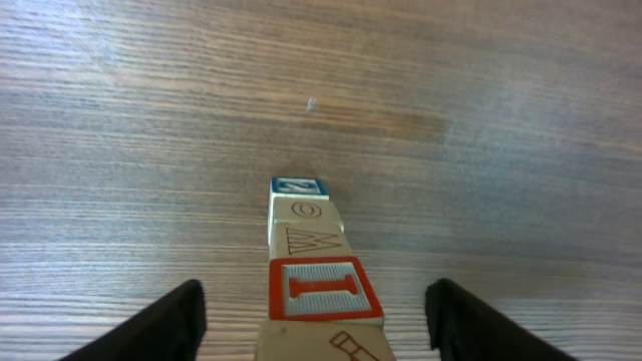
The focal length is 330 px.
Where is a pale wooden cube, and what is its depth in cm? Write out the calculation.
Position in the image: (293, 340)
Endpoints: (258, 340), (386, 340)
Size in the image = 386 - 258 = 128 px
Actual size ≈ 3.0 cm
Depth = focal length × actual size / size in the image = 330 × 3.0 / 128 = 7.7 cm
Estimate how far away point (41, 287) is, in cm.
19.0
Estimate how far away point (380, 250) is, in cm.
21.7
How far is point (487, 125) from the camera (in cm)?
20.0
